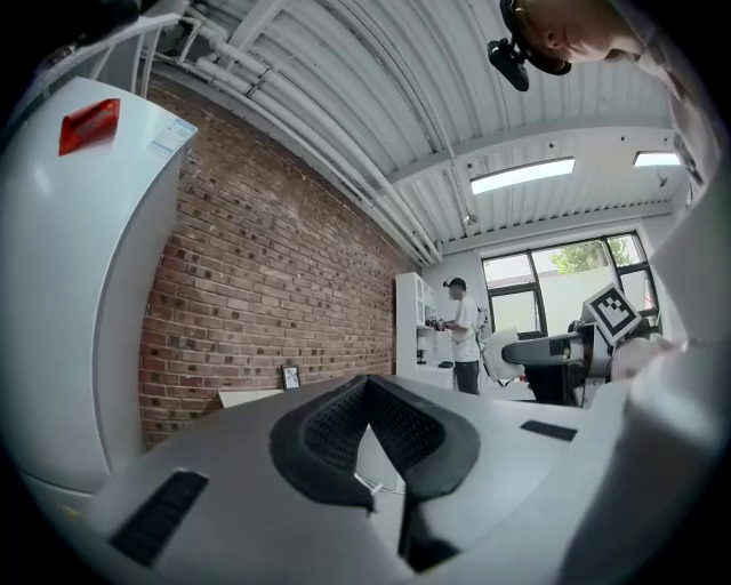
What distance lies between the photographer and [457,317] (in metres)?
1.705

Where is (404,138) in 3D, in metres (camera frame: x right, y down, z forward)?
(0.399, -1.507, 1.339)

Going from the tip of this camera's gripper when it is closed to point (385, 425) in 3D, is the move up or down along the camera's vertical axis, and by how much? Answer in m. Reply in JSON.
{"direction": "down", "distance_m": 0.024}

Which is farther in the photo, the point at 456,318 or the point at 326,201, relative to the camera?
the point at 456,318

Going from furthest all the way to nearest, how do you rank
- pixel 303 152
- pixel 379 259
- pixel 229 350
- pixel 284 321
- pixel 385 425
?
pixel 379 259
pixel 303 152
pixel 284 321
pixel 229 350
pixel 385 425

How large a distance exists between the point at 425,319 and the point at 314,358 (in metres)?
1.605

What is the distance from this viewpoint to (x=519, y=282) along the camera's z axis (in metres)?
2.431

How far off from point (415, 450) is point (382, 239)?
223.8 cm

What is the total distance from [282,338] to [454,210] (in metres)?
2.672

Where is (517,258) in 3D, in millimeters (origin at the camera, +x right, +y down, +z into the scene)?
(2793, -618, 2507)

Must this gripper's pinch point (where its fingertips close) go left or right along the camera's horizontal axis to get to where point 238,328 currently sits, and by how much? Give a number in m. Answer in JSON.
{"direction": "left", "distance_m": 0.680}

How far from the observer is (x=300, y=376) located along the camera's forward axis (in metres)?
1.049

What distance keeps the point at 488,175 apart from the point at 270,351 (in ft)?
7.532

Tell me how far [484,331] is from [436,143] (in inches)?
81.74

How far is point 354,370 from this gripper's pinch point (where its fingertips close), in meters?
1.495

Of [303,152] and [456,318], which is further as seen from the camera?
[456,318]

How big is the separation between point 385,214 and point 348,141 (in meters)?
0.998

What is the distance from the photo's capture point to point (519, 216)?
6.814 feet

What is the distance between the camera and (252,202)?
36.15 inches

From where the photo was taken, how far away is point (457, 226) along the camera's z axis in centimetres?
257.6

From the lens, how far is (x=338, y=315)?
1407 mm

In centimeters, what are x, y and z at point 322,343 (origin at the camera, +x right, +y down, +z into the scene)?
(-30.6, 37.5, 123.5)

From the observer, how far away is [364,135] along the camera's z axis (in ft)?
4.389

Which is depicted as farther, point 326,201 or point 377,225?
point 377,225

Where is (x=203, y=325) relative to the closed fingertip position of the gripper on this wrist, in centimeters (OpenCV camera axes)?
(-79.0, 10.5, 55.1)

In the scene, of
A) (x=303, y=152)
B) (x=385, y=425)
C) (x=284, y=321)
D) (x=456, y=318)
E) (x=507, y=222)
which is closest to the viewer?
(x=385, y=425)

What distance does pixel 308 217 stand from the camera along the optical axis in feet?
4.175
